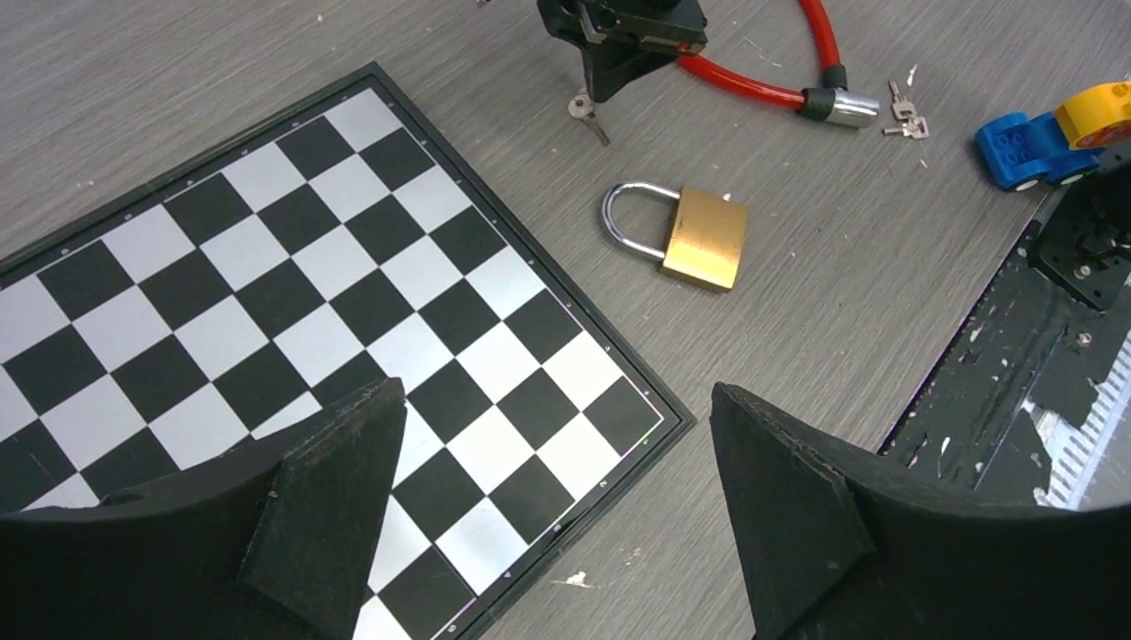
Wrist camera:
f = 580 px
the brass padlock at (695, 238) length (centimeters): 10
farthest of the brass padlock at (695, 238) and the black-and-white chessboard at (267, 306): brass padlock
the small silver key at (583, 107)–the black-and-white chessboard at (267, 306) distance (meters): 0.26
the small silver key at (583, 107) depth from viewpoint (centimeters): 43
